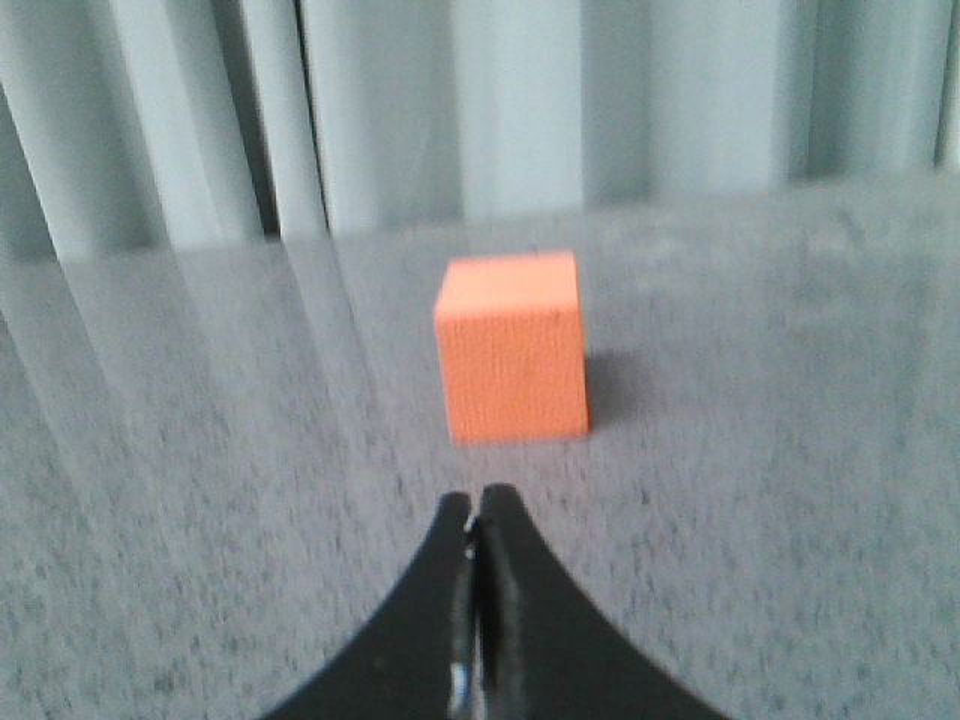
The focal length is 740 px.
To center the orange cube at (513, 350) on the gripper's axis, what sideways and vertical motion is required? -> Right by 11 millimeters and down by 38 millimeters.
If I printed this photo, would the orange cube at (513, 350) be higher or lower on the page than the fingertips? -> Higher.
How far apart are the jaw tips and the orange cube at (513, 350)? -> 187 millimeters.
